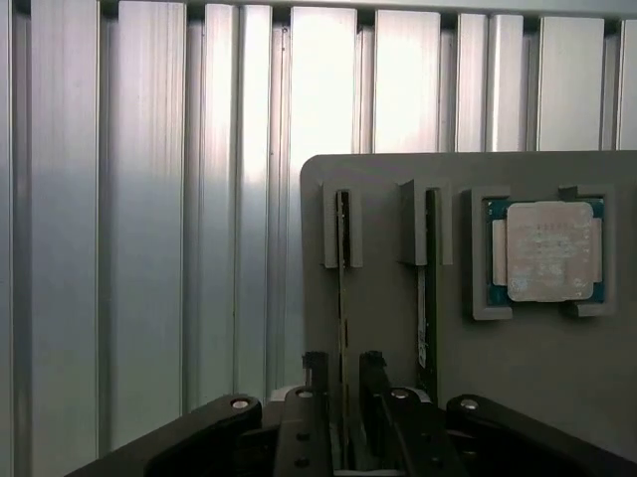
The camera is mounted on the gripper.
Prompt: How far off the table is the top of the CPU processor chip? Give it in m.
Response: Its top is 0.021 meters up.

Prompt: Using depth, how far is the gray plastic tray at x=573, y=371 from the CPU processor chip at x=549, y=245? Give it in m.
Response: Looks like 0.064 meters.

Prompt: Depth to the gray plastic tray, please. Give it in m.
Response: 0.180 meters.

